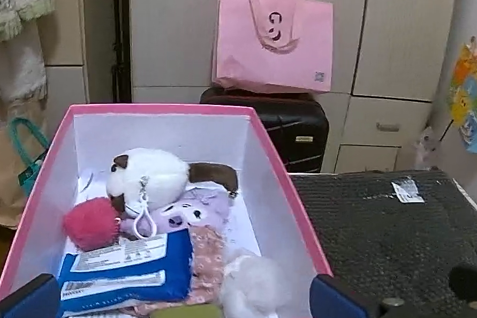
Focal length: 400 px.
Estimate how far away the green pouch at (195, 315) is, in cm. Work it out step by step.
Physical span ≈ 5.5 cm
Endpoints: (149, 317), (221, 314)
Span in the image = √((221 − 149)² + (317 − 314)²) = 72 px
Depth = focal length × physical span ÷ span in the image = 400 × 5.5 ÷ 72 = 30.6 cm
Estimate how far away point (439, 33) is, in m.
1.052
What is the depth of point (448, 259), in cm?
38.4
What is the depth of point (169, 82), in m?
1.168
